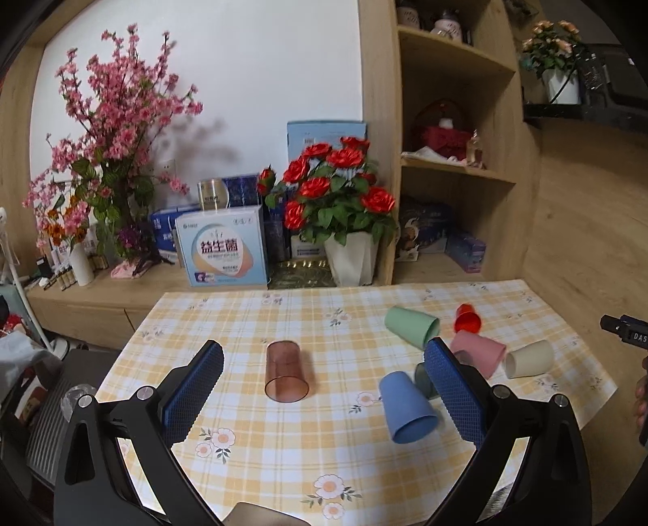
the wooden shelf located at (453, 178) vs point (318, 367), which is further away
Answer: wooden shelf located at (453, 178)
point (368, 220) vs point (322, 433), which is further away
Answer: point (368, 220)
point (429, 104) vs point (318, 175), which is further away
Answer: point (429, 104)
Q: distance between the wooden shelf located at (453, 178) and point (203, 99)? Measure in cm.
Answer: 106.9
how far point (383, 290) from point (368, 220)
Measure in cm.
Answer: 21.4
Tell me the distance from the camera to point (383, 290). Measure in cm.
Answer: 68.0
